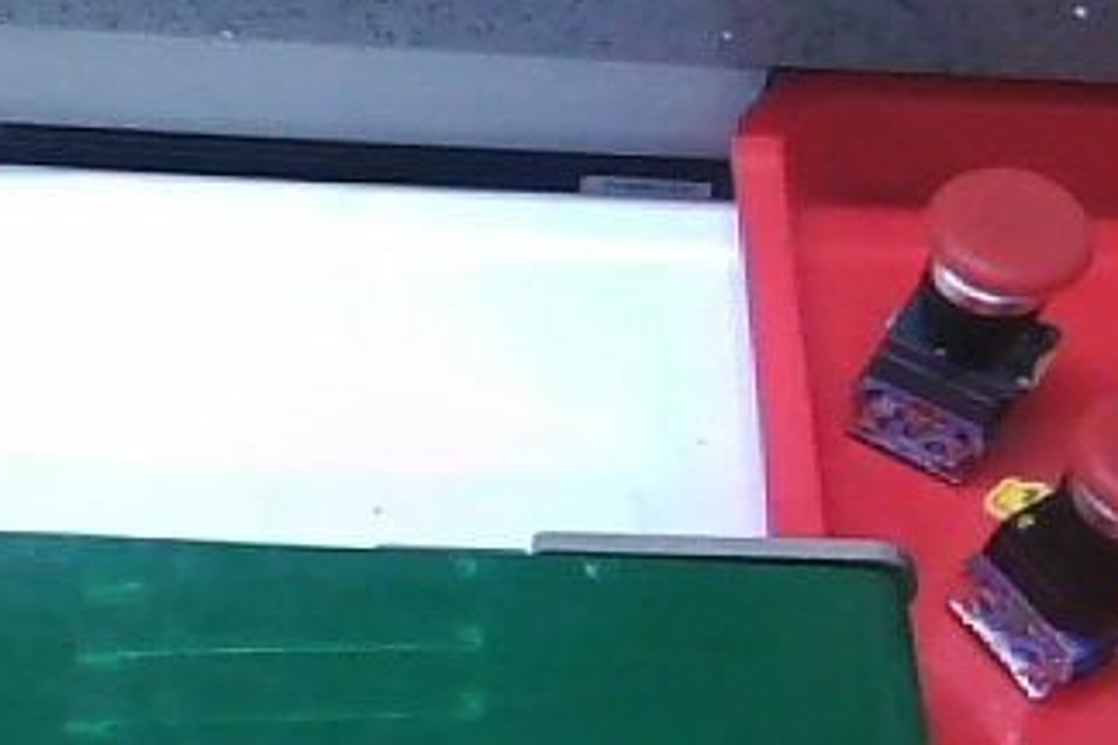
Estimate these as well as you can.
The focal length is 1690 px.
Prompt: Let's figure out how wide the red button @ 1009,232 is.
A. 14.8 centimetres
B. 3.5 centimetres
C. 7.2 centimetres
Response: B.

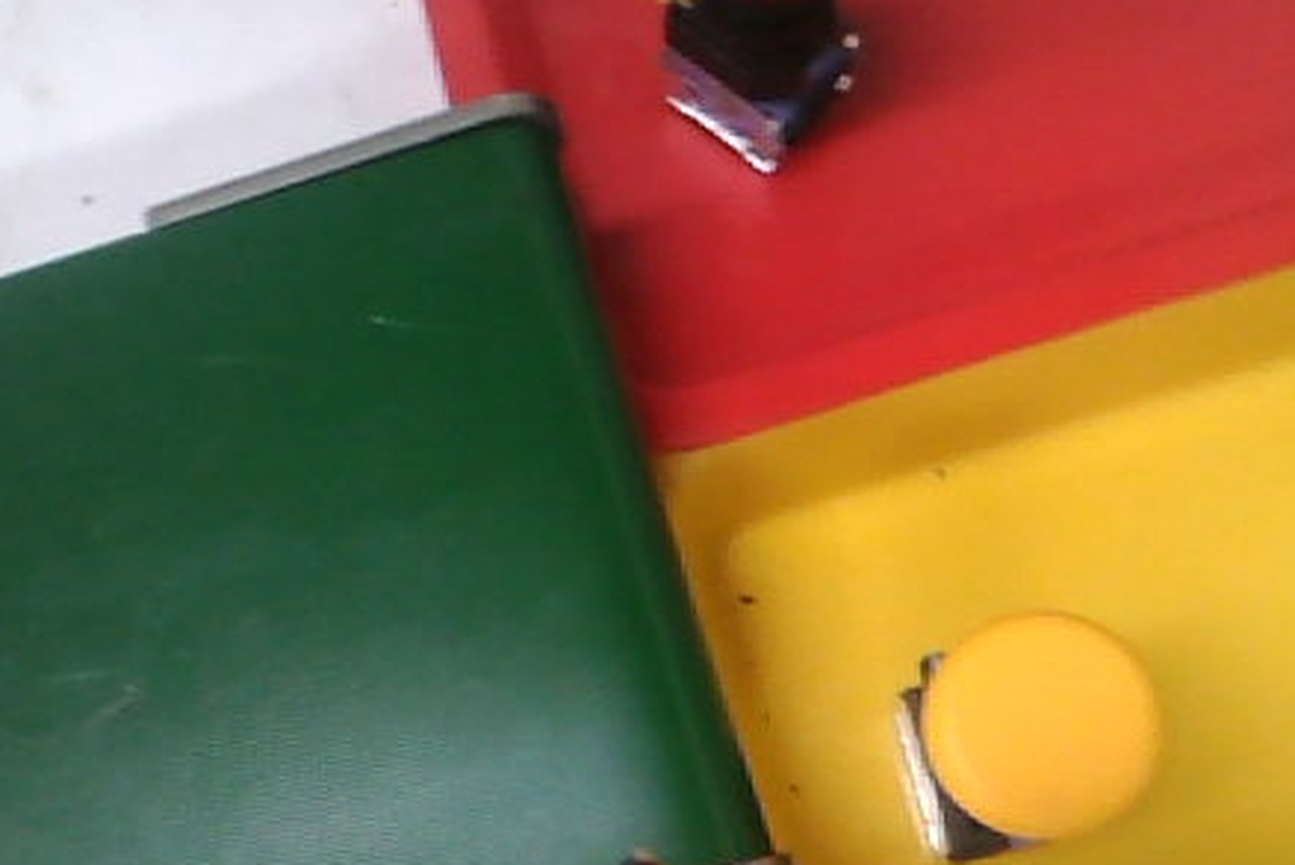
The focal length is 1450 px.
Prompt: Let's figure out how wide the yellow button @ 1036,710 is.
A. 3.8 centimetres
B. 11.9 centimetres
C. 21.2 centimetres
D. 6.7 centimetres
Response: A.

